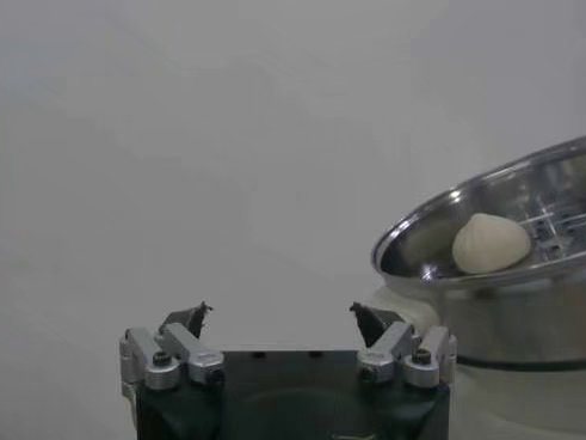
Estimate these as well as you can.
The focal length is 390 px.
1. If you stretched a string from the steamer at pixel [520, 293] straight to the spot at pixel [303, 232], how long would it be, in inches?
15.3
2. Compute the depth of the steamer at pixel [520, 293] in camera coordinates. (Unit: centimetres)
26.1
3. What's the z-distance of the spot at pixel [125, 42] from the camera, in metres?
0.547
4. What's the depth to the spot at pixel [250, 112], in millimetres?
592
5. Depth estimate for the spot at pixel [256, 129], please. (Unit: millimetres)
596
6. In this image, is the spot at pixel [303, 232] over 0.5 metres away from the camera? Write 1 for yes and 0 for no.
1
